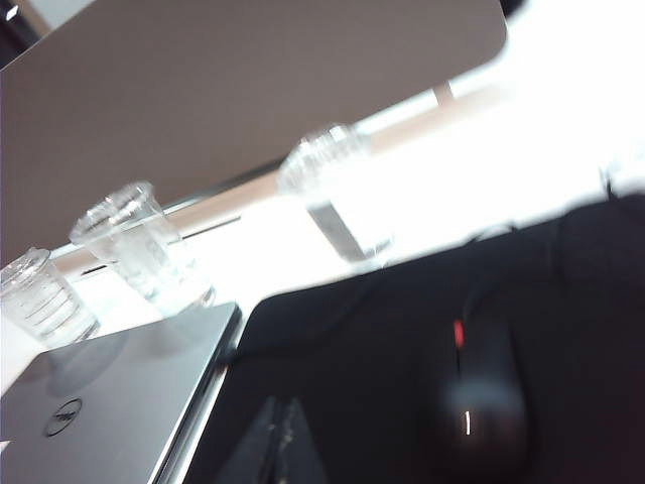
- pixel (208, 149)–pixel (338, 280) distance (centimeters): 45.4
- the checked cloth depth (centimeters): Checked cloth not visible.
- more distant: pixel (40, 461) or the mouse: pixel (40, 461)
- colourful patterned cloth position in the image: Can't see any colourful patterned cloth.
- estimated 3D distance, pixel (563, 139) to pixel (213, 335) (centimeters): 39.1
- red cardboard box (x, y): No red cardboard box visible.
